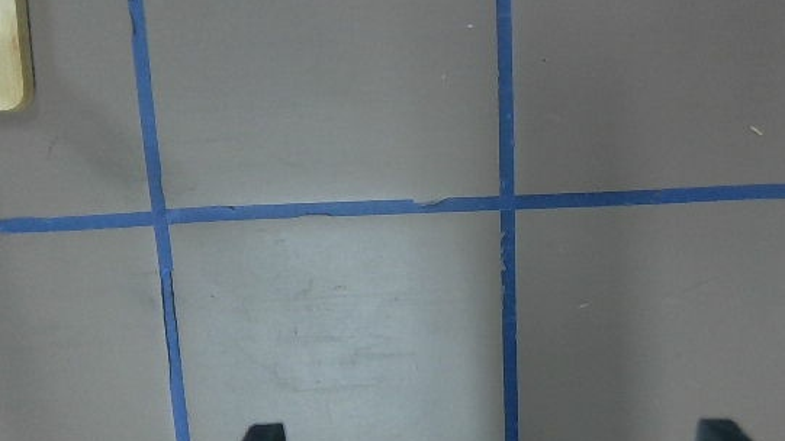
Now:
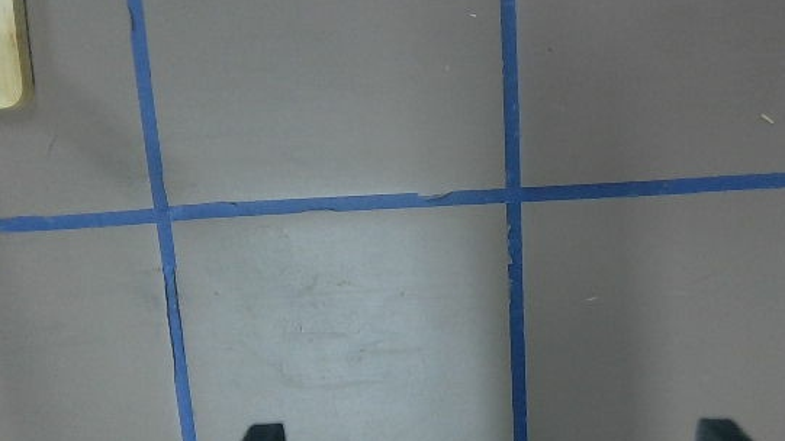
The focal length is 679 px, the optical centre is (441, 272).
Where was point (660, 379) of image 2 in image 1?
[651, 386]
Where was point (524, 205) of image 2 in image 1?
[518, 212]
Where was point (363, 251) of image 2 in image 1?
[359, 256]
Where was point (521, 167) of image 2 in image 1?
[516, 175]
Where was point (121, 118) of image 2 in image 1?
[121, 121]
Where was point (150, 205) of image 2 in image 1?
[148, 208]
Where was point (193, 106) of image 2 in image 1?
[193, 111]
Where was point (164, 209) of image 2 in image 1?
[162, 212]
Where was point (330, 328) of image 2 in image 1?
[324, 332]
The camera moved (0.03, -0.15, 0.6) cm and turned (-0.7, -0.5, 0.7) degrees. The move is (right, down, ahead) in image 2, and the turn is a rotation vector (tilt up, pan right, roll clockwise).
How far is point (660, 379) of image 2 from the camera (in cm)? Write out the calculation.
Match in image 1: (651, 386)
Lens distortion: small
With the camera's turn undone = (651, 386) rotated by (0.7, 0.5, -0.7) degrees = (658, 375)
Disparity in y = 375 - 379 = -4 px, too small to triangulate
Depth ≈ 47.1 cm
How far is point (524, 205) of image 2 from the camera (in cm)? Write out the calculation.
Match in image 1: (518, 212)
Lens distortion: small
With the camera's turn undone = (518, 212) rotated by (0.7, 0.5, -0.7) degrees = (523, 203)
Disparity in y = 203 - 205 = -2 px, too small to triangulate
Depth ≈ 45.2 cm
